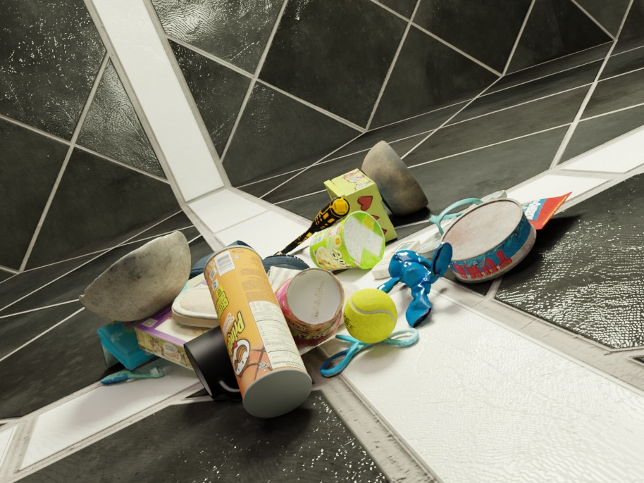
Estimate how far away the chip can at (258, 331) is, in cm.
75.9
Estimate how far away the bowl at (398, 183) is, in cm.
132.0
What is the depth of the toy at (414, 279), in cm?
87.8
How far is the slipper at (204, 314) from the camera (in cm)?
92.4
